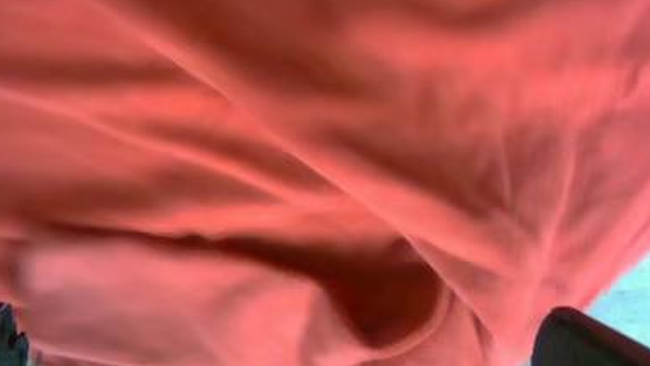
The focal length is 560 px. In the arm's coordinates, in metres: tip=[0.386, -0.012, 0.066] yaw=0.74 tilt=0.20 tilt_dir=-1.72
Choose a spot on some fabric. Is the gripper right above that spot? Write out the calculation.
Fabric: at (272, 96)
Going straight down, the gripper lands at: (320, 114)
Offset right in the image ≈ -0.014 m
Offset up in the image ≈ 0.005 m
Image right, in the arm's axes = (cos(yaw), sin(yaw)) = (cos(0.74), sin(0.74)) = (0.738, 0.674)
Image up, in the arm's axes = (-sin(yaw), cos(yaw)) = (-0.674, 0.738)
Move = offset right × image right + offset up × image up = -0.014 × (0.738, 0.674) + 0.005 × (-0.674, 0.738) = (-0.014, -0.006) m
Goal = tip + move = (0.386, -0.012) + (-0.014, -0.006) = (0.372, -0.018) m
Length of the move = √((-0.014)² + (-0.006)²) = 0.015 m
Lined up (within 0.02 m)? 0.015 < 0.02, so yes
